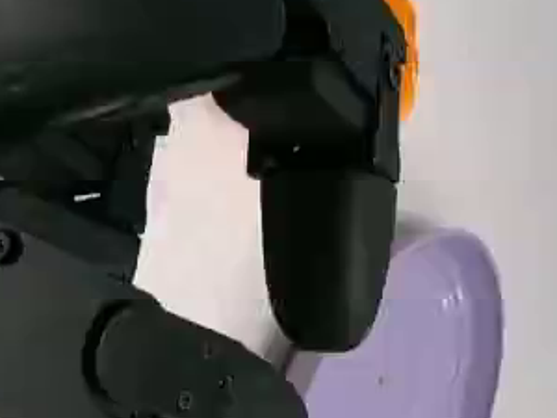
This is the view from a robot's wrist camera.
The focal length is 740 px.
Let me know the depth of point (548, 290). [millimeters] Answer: Roughly 501 mm
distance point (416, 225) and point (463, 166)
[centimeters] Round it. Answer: Roughly 5 cm
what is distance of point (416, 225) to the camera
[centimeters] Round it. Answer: Roughly 35 cm
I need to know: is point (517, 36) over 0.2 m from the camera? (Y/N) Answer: Y
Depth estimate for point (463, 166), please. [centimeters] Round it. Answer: Roughly 37 cm
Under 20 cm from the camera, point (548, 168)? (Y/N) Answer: N
